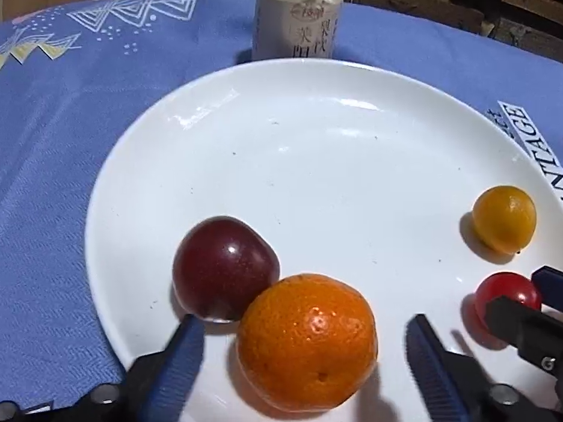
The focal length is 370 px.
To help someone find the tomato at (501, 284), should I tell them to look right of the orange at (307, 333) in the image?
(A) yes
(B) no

A

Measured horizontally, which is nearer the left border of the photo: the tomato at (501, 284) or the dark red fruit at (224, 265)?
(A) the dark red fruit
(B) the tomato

A

